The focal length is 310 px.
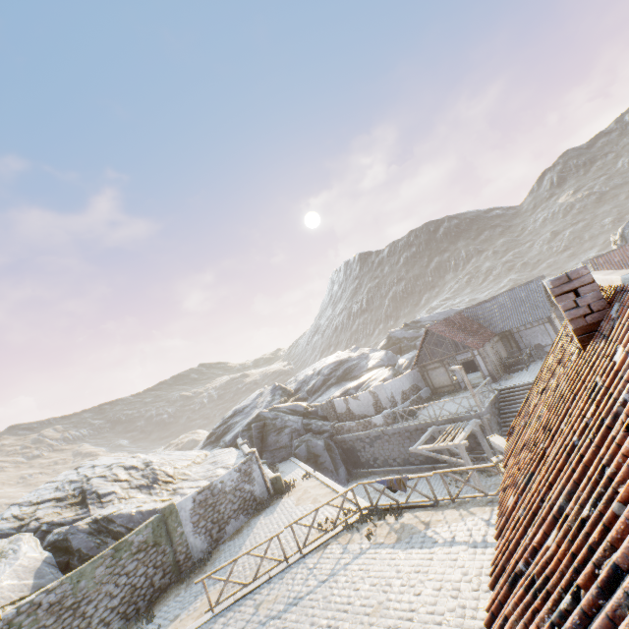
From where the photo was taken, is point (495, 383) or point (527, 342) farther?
point (527, 342)

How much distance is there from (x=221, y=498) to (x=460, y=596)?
13.7 m

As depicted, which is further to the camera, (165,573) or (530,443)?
(165,573)

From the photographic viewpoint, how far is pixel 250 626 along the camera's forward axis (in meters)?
9.80

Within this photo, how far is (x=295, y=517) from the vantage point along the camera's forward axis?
1598 cm

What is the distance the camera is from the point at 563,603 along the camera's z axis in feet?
7.61

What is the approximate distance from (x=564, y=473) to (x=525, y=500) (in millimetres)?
1245

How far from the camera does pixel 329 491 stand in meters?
17.3

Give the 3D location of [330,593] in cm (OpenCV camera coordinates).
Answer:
(50, 864, 975)

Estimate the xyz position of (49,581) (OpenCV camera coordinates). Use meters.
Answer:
(-11.63, 11.71, 13.80)

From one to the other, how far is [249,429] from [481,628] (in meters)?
27.2

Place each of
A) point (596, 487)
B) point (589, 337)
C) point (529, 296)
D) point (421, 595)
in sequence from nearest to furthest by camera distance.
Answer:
point (596, 487) < point (589, 337) < point (421, 595) < point (529, 296)

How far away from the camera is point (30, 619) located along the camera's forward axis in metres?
11.0

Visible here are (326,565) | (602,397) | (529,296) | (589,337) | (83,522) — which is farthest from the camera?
(529,296)

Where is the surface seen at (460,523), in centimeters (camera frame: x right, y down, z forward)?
(482, 689, 1038)

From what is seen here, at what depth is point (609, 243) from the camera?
62.9m

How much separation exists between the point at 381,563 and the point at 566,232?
316 feet

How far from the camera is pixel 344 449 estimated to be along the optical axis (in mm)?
28141

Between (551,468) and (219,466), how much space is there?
83.6 feet

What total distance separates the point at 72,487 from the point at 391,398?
2397cm

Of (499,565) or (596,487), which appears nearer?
(596,487)

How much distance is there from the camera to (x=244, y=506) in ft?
60.5

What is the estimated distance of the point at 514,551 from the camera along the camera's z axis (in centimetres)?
394
